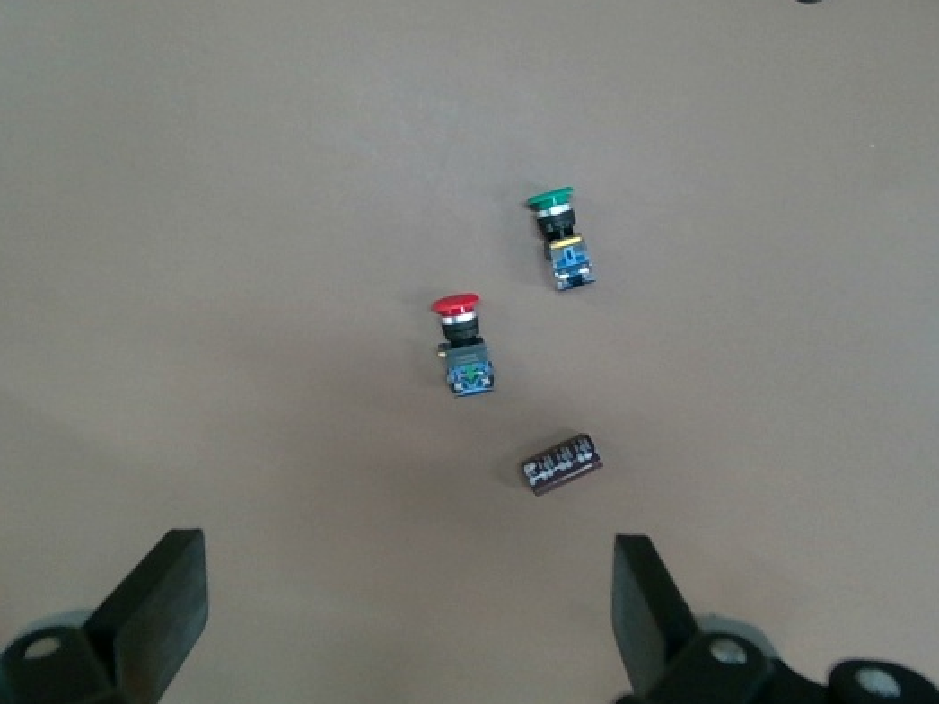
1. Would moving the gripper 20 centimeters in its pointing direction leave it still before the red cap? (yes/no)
yes
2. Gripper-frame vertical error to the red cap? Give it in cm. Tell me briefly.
1.1 centimeters up in the tool frame.
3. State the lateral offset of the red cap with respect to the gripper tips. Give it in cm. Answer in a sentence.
My estimate is 1.3 centimeters right.
